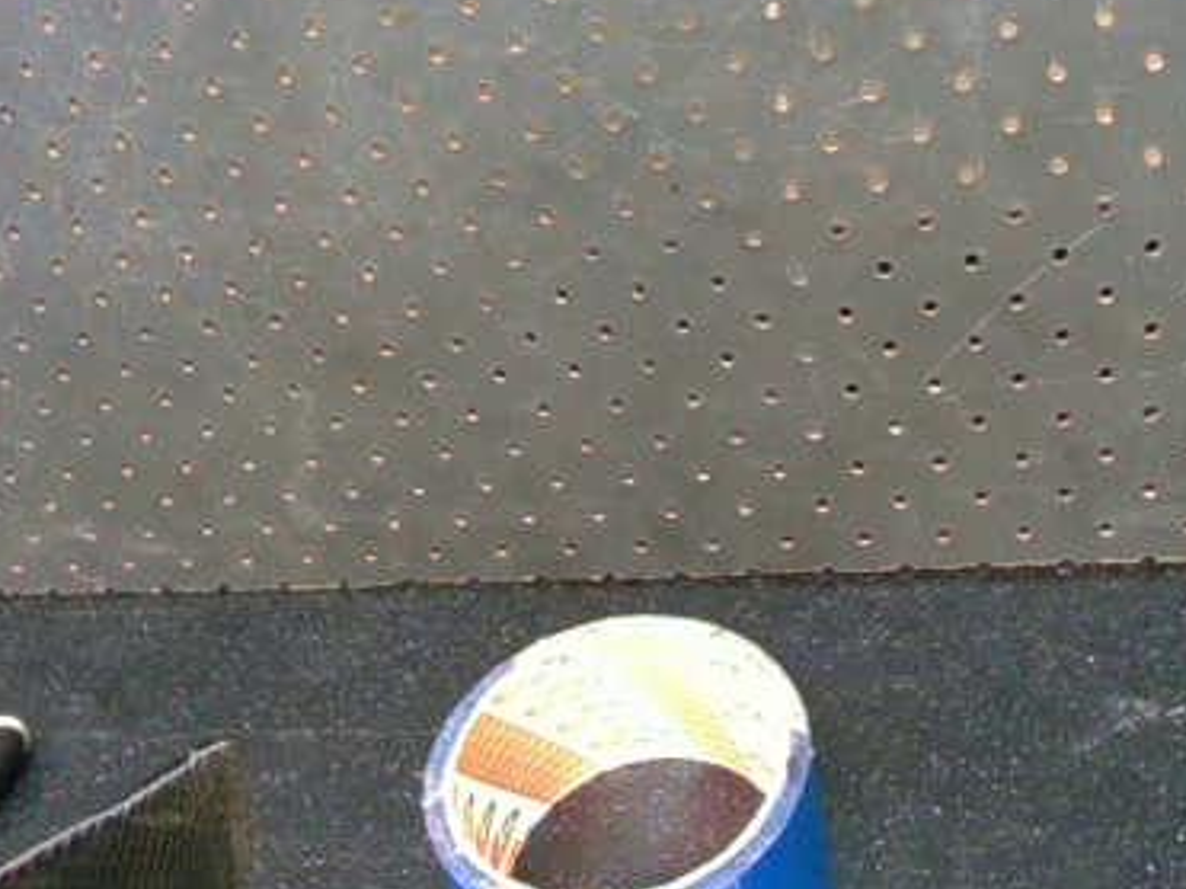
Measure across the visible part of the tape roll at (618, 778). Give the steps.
Real size: about 9.1 cm
Edge pixels: (423, 809), (819, 802)
Apparent size = sqrt((819 - 423)^2 + (809 - 802)^2) = 396 px
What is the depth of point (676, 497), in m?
0.355
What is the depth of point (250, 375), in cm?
36.6
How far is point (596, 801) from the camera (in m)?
0.290
